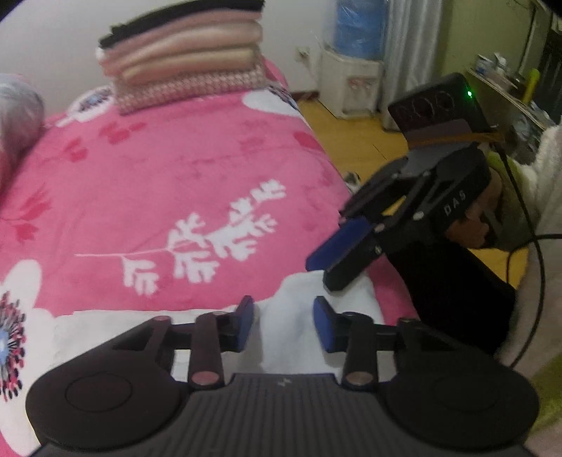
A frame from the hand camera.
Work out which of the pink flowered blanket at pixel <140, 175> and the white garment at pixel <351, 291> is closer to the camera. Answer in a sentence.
Of the pink flowered blanket at pixel <140, 175> and the white garment at pixel <351, 291>, nearest the camera position is the white garment.
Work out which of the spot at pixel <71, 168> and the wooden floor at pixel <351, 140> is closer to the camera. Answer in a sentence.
Of the spot at pixel <71, 168> and the wooden floor at pixel <351, 140>, nearest the camera position is the spot at pixel <71, 168>.
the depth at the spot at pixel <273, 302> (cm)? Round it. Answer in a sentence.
The estimated depth of the spot at pixel <273, 302> from the camera is 16 centimetres.
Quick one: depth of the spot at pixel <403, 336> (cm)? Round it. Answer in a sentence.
The spot at pixel <403, 336> sits 8 centimetres from the camera.
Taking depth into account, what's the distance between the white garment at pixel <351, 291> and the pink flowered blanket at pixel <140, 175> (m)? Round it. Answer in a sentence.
The actual distance between the white garment at pixel <351, 291> and the pink flowered blanket at pixel <140, 175> is close to 0.27 metres.
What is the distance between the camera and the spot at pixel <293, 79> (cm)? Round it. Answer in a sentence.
In this image, the depth of the spot at pixel <293, 79> is roughly 129 centimetres.
